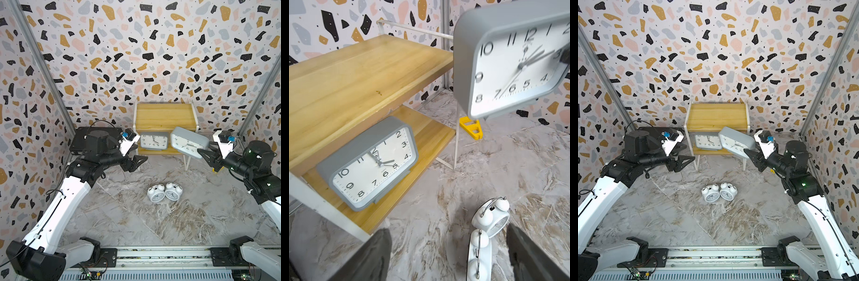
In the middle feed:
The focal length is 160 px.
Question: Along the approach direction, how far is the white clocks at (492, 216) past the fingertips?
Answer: 17.6 cm

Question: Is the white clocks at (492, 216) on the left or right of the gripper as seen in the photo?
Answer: right

